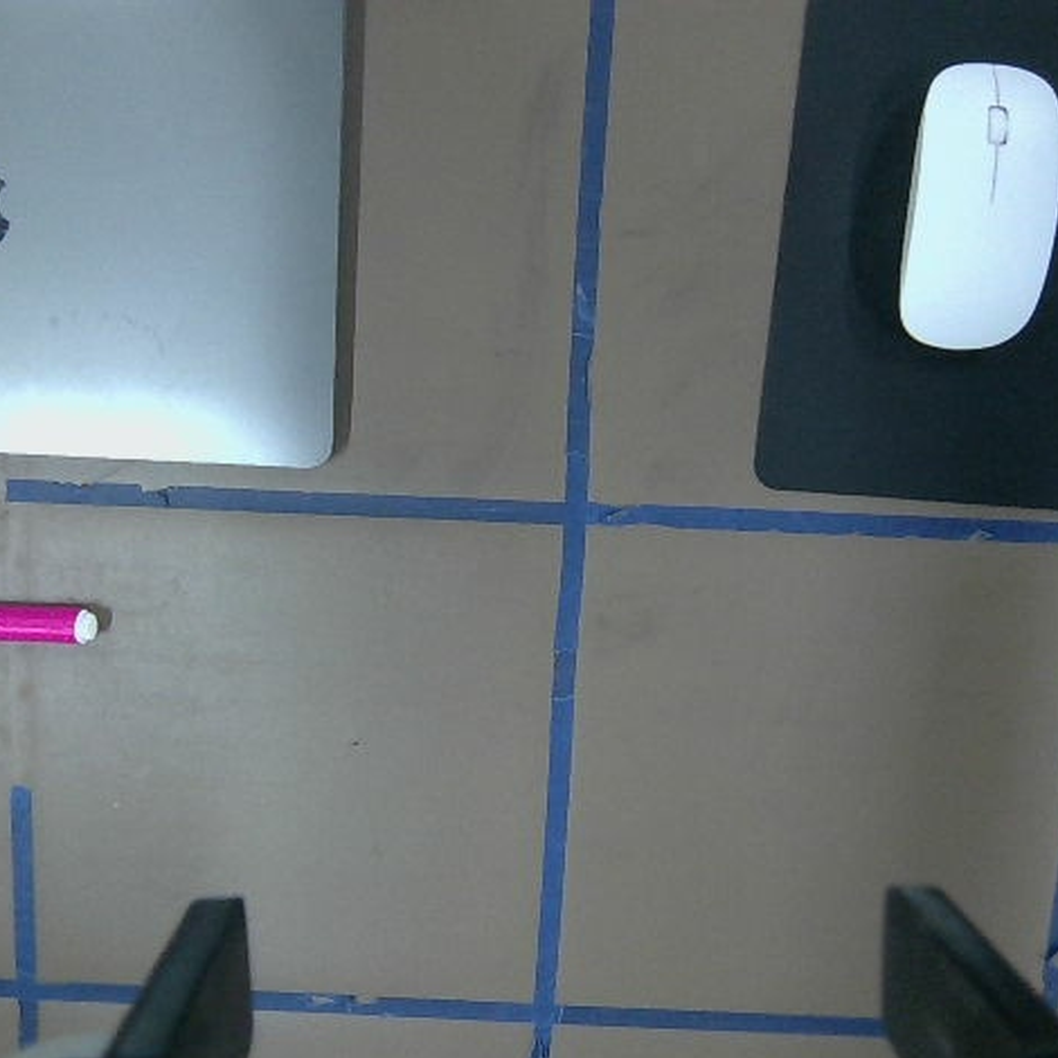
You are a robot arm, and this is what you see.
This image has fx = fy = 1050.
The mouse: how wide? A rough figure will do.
roughly 6 cm

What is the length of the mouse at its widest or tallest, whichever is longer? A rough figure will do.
roughly 11 cm

